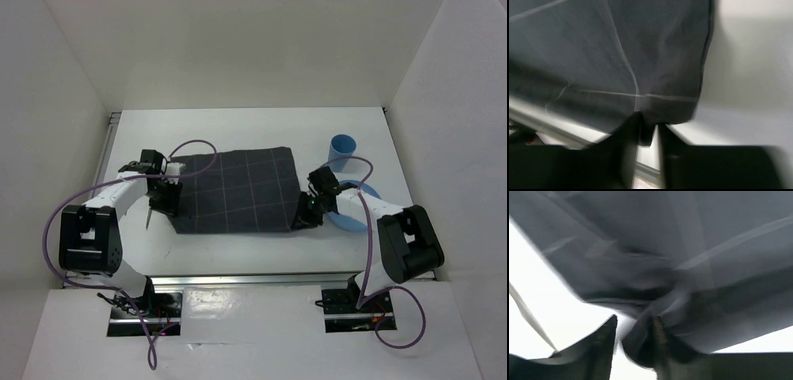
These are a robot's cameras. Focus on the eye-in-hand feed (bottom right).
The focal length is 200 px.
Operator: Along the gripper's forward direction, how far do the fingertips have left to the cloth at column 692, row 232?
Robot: 54 mm.
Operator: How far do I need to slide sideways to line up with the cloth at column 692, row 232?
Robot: 45 mm to the right.
